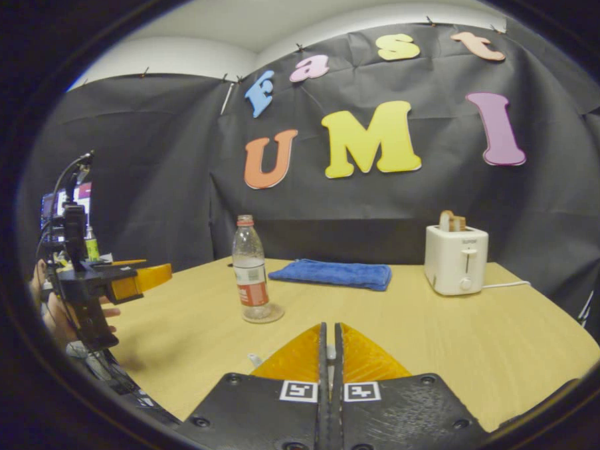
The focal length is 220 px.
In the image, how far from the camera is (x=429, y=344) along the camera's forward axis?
0.225 metres

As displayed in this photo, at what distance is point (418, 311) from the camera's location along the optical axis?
34.0cm

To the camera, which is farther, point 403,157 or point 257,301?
point 403,157

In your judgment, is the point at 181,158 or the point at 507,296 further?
the point at 181,158

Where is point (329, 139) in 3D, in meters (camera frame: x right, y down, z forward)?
(0.105, -0.389, 0.778)

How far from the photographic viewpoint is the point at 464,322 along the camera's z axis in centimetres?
24.9

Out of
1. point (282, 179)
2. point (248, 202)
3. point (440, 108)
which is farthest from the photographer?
point (248, 202)

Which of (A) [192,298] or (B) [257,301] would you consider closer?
(B) [257,301]

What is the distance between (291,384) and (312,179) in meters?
0.808

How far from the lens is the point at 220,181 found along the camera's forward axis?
3.550ft

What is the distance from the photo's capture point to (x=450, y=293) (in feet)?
1.191

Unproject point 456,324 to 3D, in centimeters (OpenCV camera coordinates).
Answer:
(26.2, 19.8, 25.4)

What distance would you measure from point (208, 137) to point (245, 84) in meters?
0.479

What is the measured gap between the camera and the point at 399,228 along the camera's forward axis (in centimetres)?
63.7

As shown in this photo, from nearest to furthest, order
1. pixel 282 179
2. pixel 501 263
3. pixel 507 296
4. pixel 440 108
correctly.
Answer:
pixel 507 296
pixel 501 263
pixel 440 108
pixel 282 179

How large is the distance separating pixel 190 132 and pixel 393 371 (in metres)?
1.406

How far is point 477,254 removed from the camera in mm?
329

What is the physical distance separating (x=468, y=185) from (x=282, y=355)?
2.227 ft

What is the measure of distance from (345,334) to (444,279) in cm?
39.1

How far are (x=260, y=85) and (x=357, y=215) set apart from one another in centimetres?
109.5

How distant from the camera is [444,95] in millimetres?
473

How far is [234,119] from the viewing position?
1119 millimetres

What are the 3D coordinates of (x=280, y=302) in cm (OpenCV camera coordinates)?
(-5.2, 20.2, 46.5)
